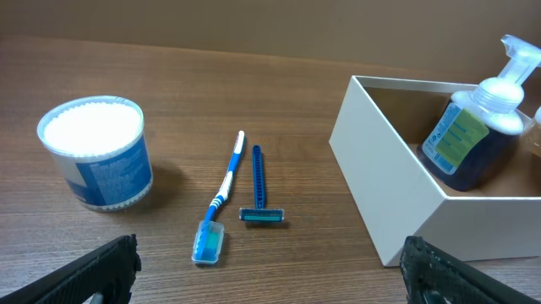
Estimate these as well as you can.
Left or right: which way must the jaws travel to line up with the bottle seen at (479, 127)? Right, that's it.
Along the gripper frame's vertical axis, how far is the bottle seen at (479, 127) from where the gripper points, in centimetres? Go 3.5 cm down.
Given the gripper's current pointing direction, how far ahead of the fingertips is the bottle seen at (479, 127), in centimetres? Approximately 21.3 cm.
